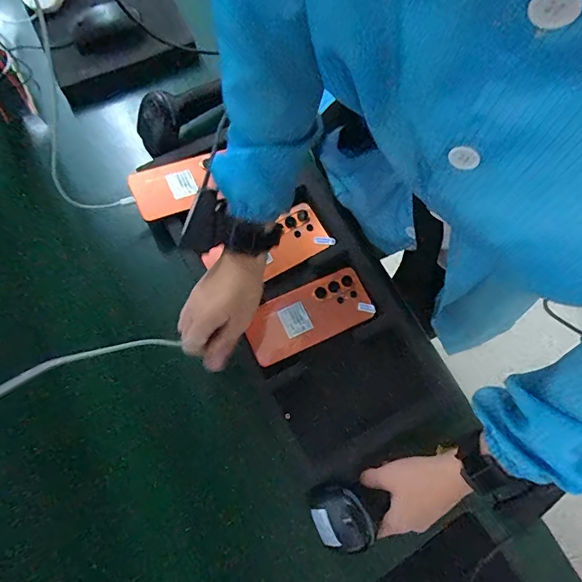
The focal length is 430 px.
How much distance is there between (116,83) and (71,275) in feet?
1.02

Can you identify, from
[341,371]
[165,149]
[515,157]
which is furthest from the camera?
[165,149]

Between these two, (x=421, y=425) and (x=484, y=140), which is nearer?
(x=484, y=140)

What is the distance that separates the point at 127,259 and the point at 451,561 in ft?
1.84

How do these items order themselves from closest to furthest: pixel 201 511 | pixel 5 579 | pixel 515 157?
pixel 515 157 → pixel 5 579 → pixel 201 511

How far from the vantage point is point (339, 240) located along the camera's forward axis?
58.8 cm

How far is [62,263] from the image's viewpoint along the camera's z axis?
1.834 feet

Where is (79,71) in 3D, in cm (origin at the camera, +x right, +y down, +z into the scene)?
(-31.1, -32.3, 62.6)

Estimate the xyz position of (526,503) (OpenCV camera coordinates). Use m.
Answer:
(0.215, 0.194, 0.389)

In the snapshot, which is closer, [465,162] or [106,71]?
[465,162]

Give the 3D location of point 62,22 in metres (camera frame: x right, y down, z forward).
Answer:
(-0.341, -0.399, 0.634)

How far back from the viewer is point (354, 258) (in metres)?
0.58

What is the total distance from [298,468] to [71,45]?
680mm

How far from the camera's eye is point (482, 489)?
391 mm

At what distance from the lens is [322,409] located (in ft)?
1.79

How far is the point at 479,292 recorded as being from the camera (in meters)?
0.50

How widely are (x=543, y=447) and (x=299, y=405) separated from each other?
0.914 feet

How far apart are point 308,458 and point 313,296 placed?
0.673ft

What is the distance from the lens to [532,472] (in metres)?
0.35

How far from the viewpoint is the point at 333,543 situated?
18.26 inches

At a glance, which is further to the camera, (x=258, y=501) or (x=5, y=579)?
(x=258, y=501)

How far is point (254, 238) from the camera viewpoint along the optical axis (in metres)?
0.44

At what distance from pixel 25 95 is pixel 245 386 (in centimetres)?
53.7
